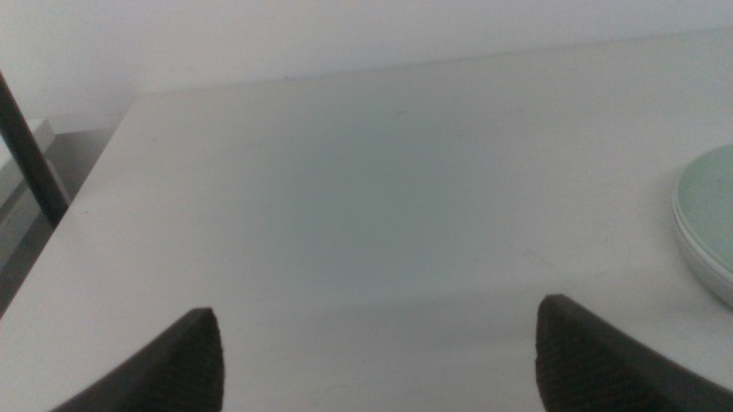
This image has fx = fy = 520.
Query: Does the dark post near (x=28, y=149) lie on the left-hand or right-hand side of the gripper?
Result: left
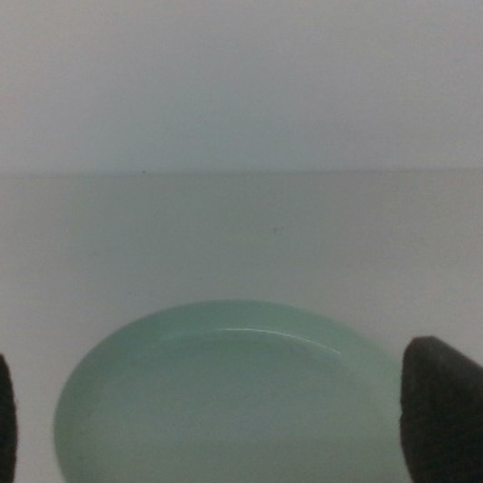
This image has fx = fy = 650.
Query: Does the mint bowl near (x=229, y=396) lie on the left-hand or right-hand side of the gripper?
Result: right
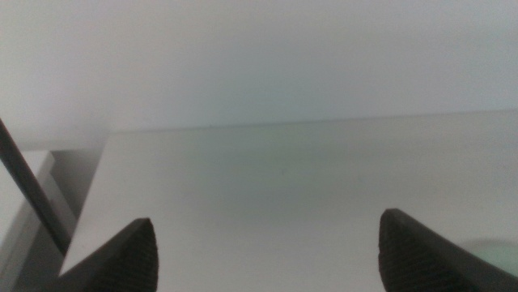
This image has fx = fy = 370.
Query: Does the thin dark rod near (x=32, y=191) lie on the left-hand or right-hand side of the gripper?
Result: left
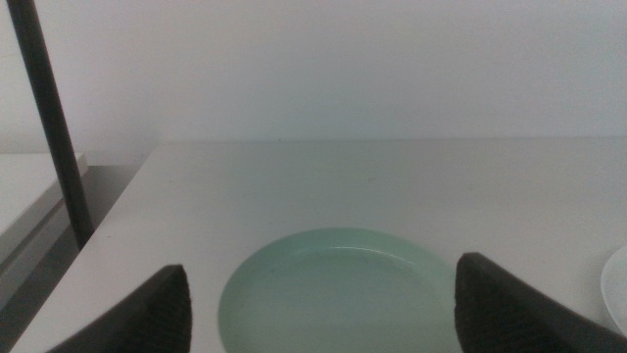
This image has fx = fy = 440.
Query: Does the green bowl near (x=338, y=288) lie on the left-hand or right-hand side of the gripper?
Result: right
